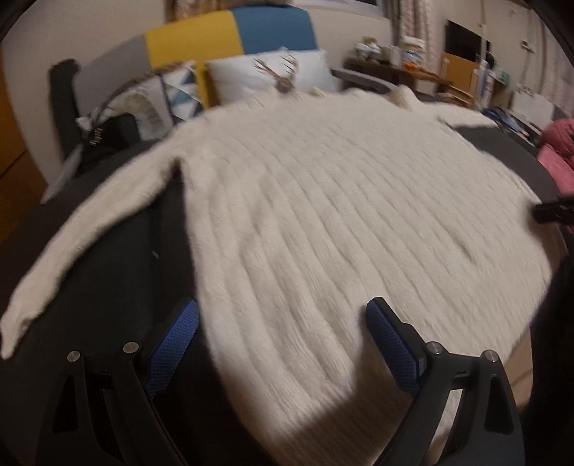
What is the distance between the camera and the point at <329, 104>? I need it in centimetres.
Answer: 37.2 cm.
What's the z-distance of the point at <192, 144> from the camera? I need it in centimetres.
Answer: 28.3 cm.
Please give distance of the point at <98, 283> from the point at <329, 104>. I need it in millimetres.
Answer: 441 mm.
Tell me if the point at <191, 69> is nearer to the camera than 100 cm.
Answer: Yes.
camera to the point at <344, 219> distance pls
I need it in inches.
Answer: 6.8 in.
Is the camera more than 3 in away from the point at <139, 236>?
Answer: Yes.
